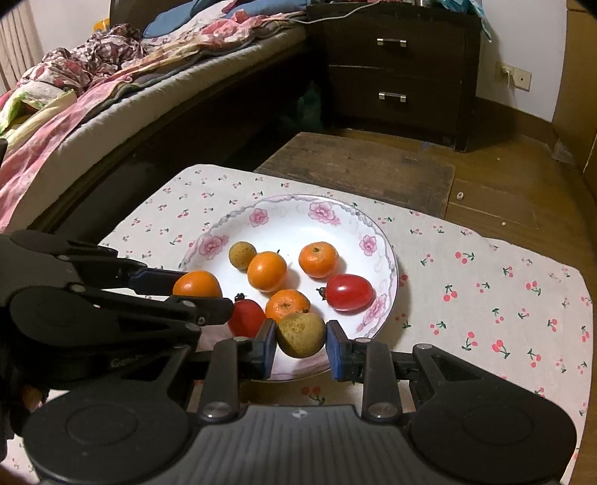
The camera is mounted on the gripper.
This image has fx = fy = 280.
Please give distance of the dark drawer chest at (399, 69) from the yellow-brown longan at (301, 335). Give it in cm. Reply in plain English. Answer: It's about 93.7 centimeters.
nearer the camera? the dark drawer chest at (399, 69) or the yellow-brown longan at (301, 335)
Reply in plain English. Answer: The yellow-brown longan is closer to the camera.
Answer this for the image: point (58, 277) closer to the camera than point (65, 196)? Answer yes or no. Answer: Yes.
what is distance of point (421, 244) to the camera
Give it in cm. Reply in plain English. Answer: About 26.0 centimeters from the camera.
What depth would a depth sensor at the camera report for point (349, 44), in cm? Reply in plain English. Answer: Maybe 76.4 centimeters.
